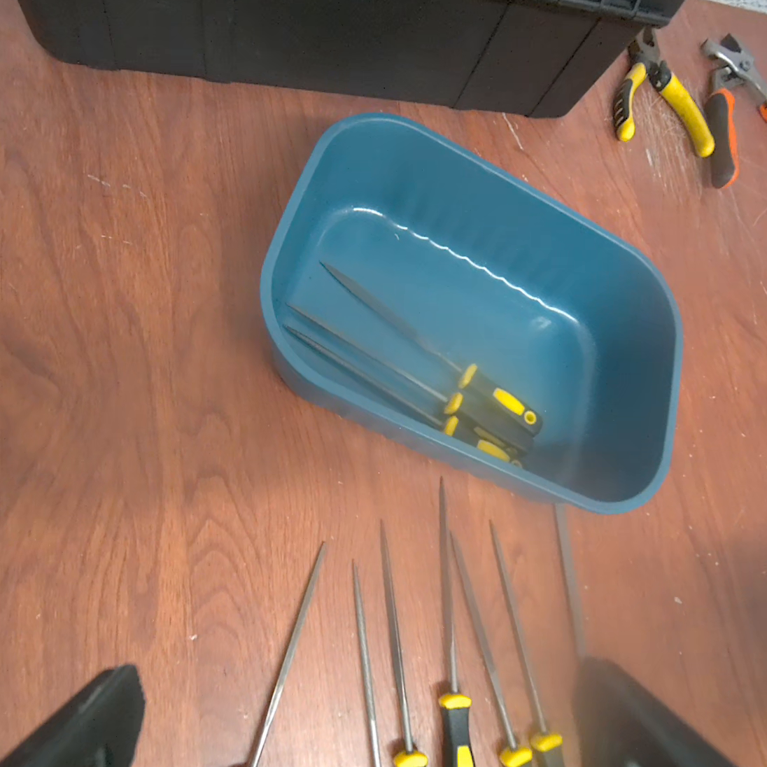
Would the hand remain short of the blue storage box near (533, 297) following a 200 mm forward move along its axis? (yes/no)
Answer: Yes
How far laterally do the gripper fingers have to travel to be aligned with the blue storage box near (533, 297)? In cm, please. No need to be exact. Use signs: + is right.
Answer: 12
